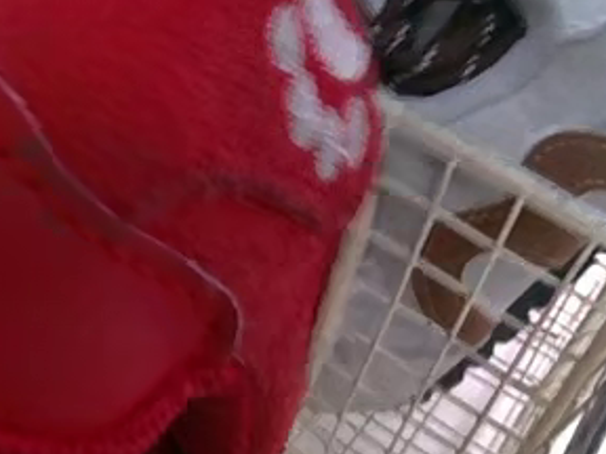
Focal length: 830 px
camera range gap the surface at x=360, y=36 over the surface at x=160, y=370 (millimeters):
25
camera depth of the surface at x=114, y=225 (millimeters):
75
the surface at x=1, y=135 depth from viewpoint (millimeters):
68
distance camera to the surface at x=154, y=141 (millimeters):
77
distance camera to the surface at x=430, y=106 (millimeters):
177
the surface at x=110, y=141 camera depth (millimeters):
75
